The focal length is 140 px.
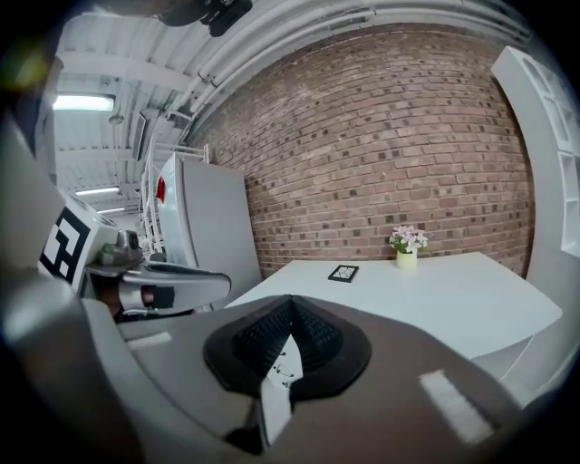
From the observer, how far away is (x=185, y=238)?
60.6 cm

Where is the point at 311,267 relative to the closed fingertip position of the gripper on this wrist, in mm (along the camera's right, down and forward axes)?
(116, 178, 679)

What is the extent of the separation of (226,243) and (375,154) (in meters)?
1.037

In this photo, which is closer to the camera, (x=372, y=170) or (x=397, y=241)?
(x=397, y=241)

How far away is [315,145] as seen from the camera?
76.9 cm

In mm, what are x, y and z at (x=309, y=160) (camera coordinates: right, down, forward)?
(105, -428, 808)

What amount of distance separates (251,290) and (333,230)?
0.567 m

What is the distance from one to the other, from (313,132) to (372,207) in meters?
0.581

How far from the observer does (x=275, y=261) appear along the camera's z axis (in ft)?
3.572

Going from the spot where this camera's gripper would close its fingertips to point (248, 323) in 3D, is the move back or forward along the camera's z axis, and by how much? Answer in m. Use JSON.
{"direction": "back", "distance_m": 0.048}

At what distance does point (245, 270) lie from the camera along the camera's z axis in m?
0.957

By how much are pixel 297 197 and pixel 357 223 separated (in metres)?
0.411

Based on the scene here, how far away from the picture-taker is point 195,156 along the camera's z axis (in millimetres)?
1156

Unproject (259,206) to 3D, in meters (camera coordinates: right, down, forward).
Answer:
(-0.265, -0.180, 1.069)

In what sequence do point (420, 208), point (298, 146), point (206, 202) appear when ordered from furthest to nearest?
point (298, 146)
point (206, 202)
point (420, 208)

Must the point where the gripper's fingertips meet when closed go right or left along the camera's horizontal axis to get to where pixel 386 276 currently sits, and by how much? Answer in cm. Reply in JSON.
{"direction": "right", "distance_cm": 41.6}

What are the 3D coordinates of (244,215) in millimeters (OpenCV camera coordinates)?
(-368, -102, 1001)

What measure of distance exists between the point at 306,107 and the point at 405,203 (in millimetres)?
855

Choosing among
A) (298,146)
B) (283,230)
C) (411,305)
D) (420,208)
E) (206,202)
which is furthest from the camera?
(283,230)

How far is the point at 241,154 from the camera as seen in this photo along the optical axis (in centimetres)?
108.0

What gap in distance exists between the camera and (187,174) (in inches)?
24.56

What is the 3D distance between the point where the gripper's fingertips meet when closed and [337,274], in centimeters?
58.7

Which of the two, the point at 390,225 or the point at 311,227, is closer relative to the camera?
the point at 390,225

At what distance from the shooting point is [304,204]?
88.0 centimetres

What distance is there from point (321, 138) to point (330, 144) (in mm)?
75

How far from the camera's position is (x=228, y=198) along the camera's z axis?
88.5cm

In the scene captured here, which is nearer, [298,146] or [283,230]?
[298,146]
